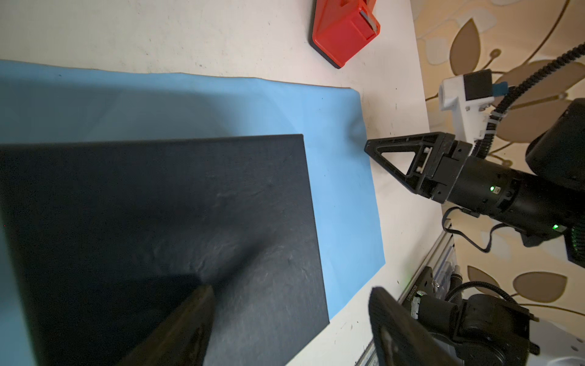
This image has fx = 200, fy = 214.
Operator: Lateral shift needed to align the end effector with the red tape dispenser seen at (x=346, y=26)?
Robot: Right by 6.4 centimeters
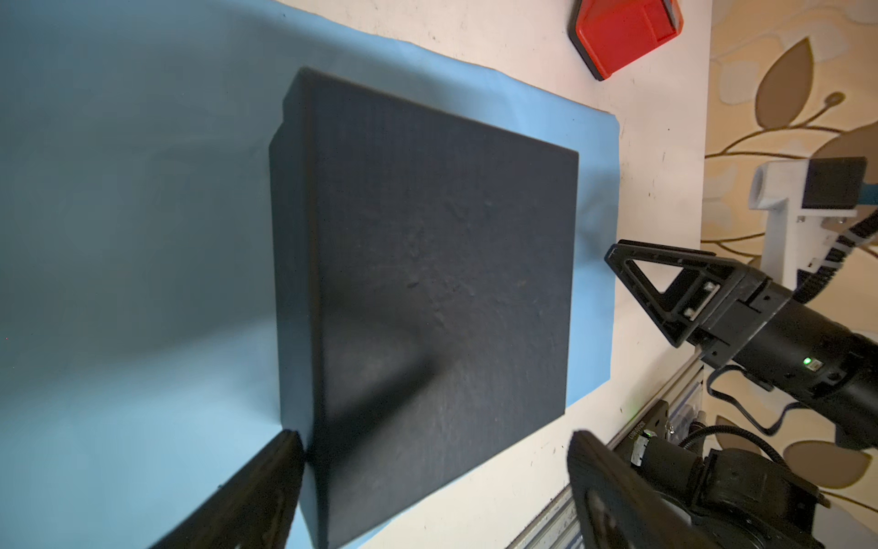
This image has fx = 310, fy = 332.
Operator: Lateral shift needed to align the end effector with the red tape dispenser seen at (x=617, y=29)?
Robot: Right by 14.6 centimeters
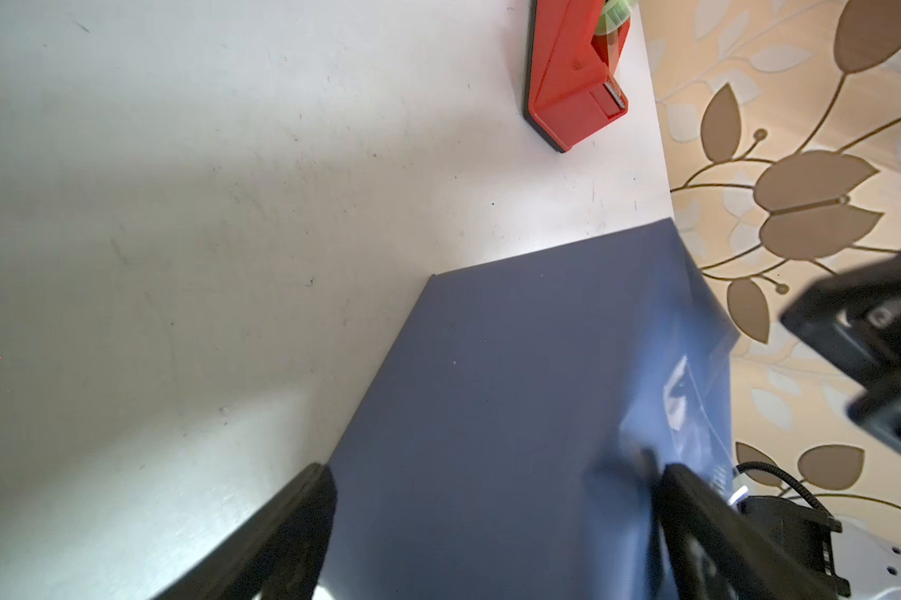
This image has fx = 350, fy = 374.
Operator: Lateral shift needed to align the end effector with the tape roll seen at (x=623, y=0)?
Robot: Right by 10.1 centimeters
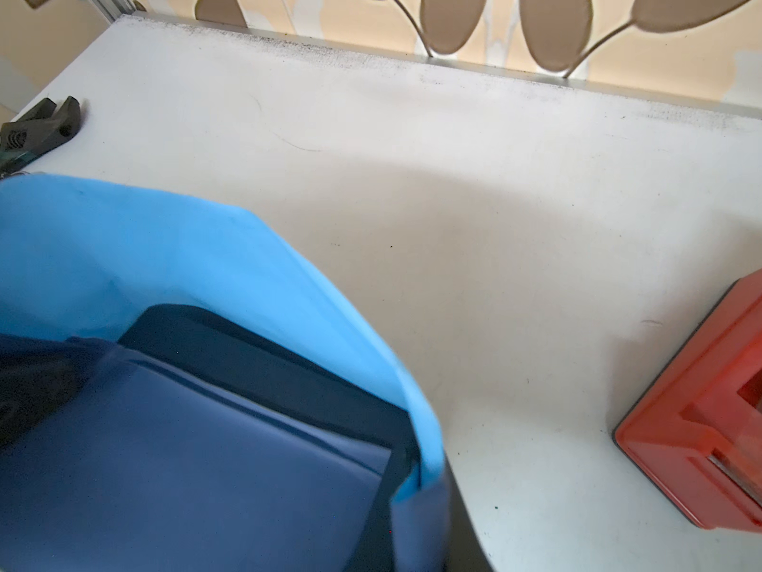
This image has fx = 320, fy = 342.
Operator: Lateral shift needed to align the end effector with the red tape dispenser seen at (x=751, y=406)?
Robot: Right by 17.0 centimeters
